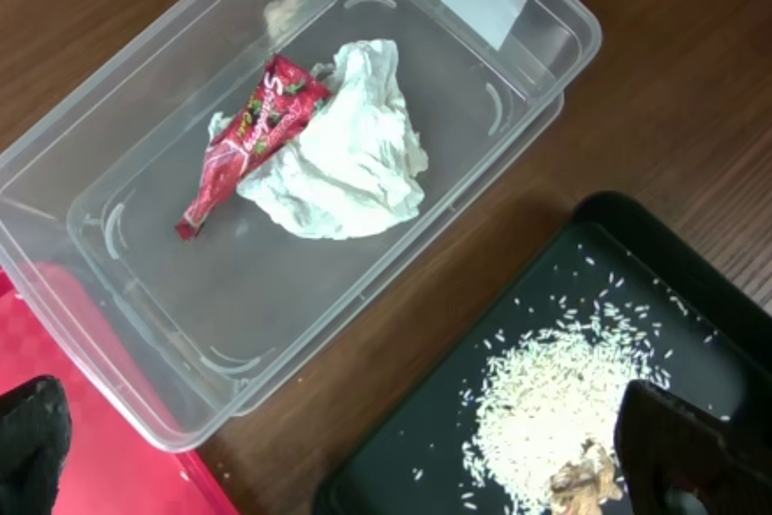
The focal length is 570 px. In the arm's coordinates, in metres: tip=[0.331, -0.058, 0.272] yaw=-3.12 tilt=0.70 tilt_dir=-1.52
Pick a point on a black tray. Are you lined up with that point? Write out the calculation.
Black tray: pixel (753, 376)
Spot straight below the gripper: (355, 368)
Gap right in the image ≈ 0.254 m
Gap up in the image ≈ -0.004 m
Image right, in the arm's axes = (cos(yaw), sin(yaw)) = (cos(-3.12), sin(-3.12)) = (-1.000, -0.022)
Image up, in the arm's axes = (-sin(yaw), cos(yaw)) = (0.022, -1.000)
Move = gap right · image right + gap up · image up = 0.254 · (-1.000, -0.022) + (-0.004) · (0.022, -1.000) = (-0.254, -0.002) m
Goal = tip + move = (0.331, -0.058) + (-0.254, -0.002) = (0.077, -0.060) m
Distance to move = √((-0.254)² + (-0.002)²) = 0.254 m
Lined up (within 0.02 m)? 0.254 ≥ 0.02, so no
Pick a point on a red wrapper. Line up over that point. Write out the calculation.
Red wrapper: pixel (289, 94)
Spot straight below the gripper: (355, 368)
Gap right in the image ≈ -0.042 m
Gap up in the image ≈ 0.174 m
Image right, in the arm's axes = (cos(yaw), sin(yaw)) = (cos(-3.12), sin(-3.12)) = (-1.000, -0.022)
Image up, in the arm's axes = (-sin(yaw), cos(yaw)) = (0.022, -1.000)
Move = gap right · image right + gap up · image up = -0.042 · (-1.000, -0.022) + 0.174 · (0.022, -1.000) = (0.046, -0.173) m
Goal = tip + move = (0.331, -0.058) + (0.046, -0.173) = (0.377, -0.231) m
Distance to move = √(0.046² + (-0.173)²) = 0.179 m
Lined up to begin with (within 0.02 m)? 0.179 ≥ 0.02, so no
